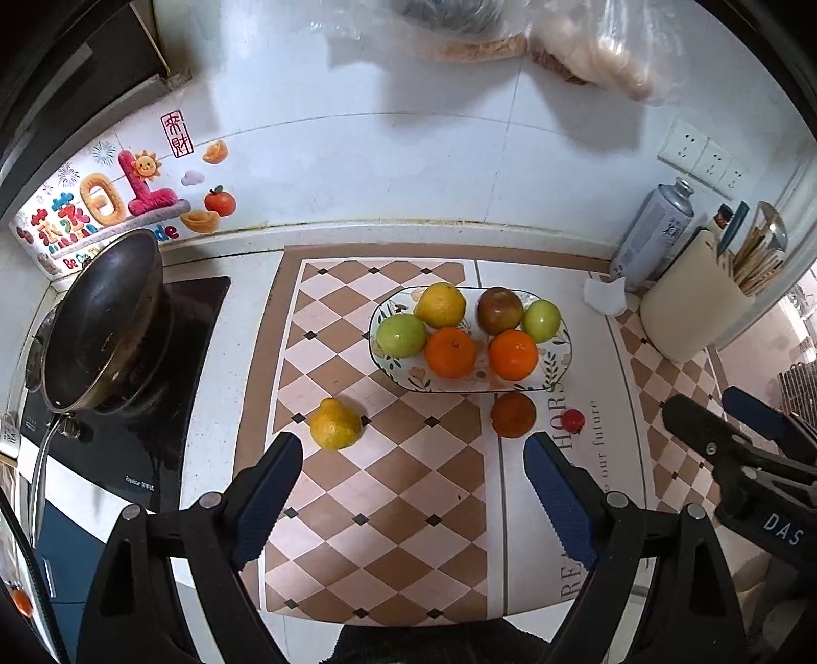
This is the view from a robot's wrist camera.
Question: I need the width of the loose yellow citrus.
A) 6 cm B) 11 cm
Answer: A) 6 cm

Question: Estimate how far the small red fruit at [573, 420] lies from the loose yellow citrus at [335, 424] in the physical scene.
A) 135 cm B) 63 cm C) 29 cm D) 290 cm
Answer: C) 29 cm

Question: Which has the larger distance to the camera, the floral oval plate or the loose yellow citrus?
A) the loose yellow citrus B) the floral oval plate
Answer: B) the floral oval plate

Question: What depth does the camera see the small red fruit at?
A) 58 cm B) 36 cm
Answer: B) 36 cm

